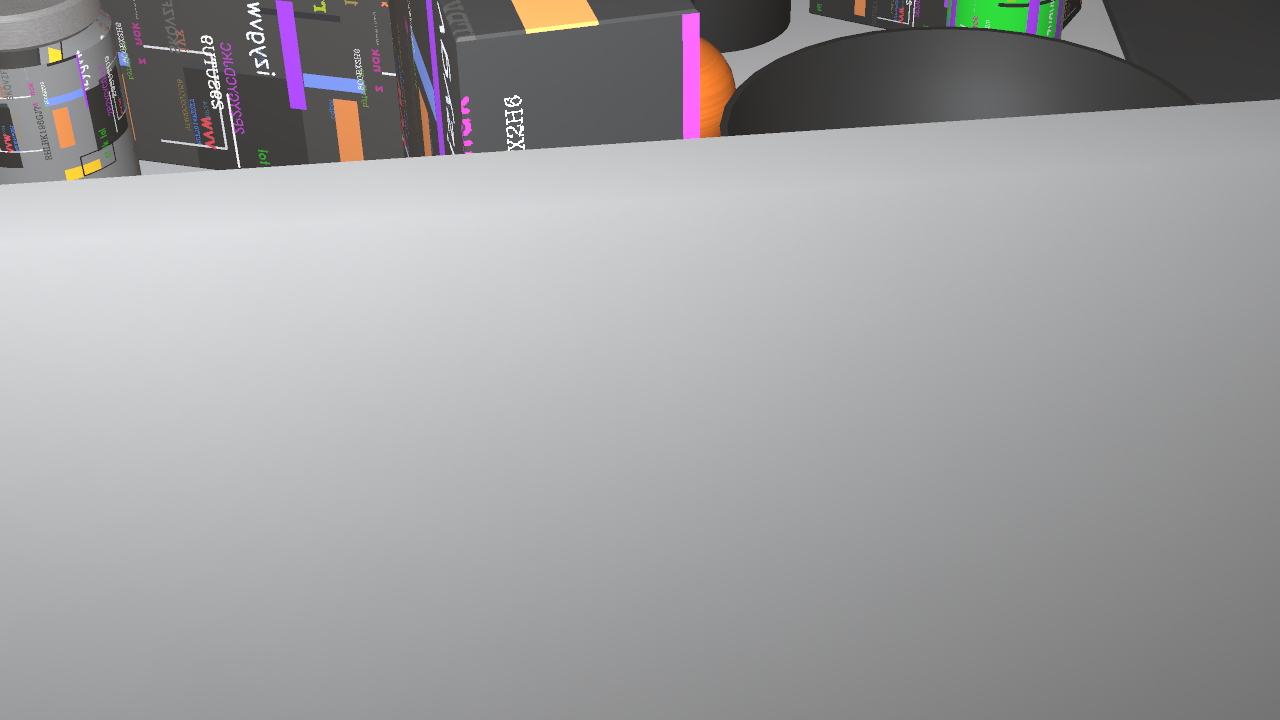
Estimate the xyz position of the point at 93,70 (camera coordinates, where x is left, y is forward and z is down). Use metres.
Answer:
(0.218, 0.729, -0.115)

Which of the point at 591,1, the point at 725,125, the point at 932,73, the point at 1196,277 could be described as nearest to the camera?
the point at 1196,277

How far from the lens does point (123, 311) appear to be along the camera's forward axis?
1.001ft

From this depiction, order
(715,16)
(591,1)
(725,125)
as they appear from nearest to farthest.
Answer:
(591,1) < (725,125) < (715,16)

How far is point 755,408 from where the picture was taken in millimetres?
331

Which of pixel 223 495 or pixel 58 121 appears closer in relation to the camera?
pixel 223 495

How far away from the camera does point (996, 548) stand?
0.356 meters

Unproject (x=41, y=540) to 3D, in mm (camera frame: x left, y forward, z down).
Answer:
(108, 330, 33)

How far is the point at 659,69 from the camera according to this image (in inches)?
18.10

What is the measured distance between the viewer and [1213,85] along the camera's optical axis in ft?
2.827

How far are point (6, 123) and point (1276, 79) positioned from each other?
57.1 centimetres

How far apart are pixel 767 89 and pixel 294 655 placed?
17.58 inches

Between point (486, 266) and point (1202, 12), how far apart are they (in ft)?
2.344

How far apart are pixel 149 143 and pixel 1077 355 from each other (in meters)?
0.594

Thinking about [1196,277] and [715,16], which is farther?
[715,16]

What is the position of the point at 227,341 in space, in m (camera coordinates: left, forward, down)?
(0.070, 0.311, -0.003)

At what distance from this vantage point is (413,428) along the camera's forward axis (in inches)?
12.79

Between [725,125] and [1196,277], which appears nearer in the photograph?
[1196,277]

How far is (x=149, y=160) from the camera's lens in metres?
0.839

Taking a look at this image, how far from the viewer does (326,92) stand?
79.0cm

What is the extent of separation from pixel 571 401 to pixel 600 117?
0.154 m

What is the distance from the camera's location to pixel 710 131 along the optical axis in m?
0.806

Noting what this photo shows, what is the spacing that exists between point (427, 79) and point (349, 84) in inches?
10.79
